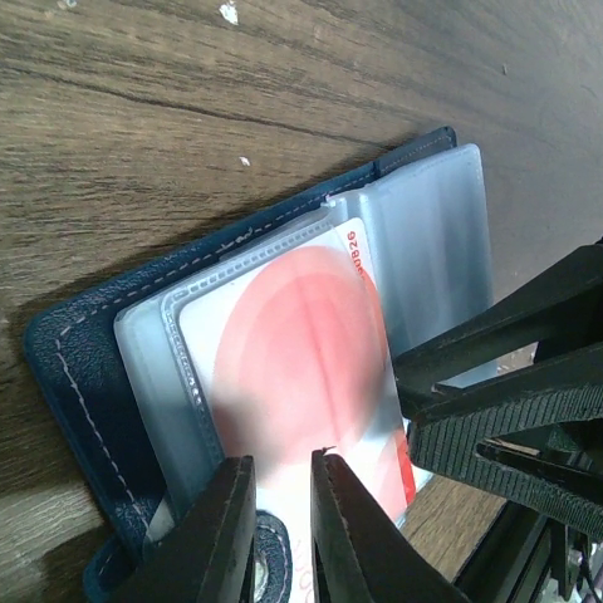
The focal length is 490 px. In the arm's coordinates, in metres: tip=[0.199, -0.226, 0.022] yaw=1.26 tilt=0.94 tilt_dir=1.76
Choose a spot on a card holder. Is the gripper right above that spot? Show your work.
Card holder: pixel (69, 342)
Spot straight below the gripper: (261, 478)
Gap right in the picture ~ -0.036 m
Gap up in the picture ~ 0.030 m
Picture right, in the arm's axes = (cos(yaw), sin(yaw)) = (cos(1.26), sin(1.26)) = (0.306, 0.952)
Picture up, in the arm's axes = (-sin(yaw), cos(yaw)) = (-0.952, 0.306)
Move = gap right * picture right + gap up * picture up = -0.036 * (0.306, 0.952) + 0.030 * (-0.952, 0.306) = (-0.040, -0.025) m
Target = tip + move = (0.199, -0.226) + (-0.040, -0.025) = (0.159, -0.251) m
Length of the move = sqrt((-0.040)**2 + (-0.025)**2) = 0.047 m
Lined up (within 0.02 m)? 0.047 >= 0.02, so no
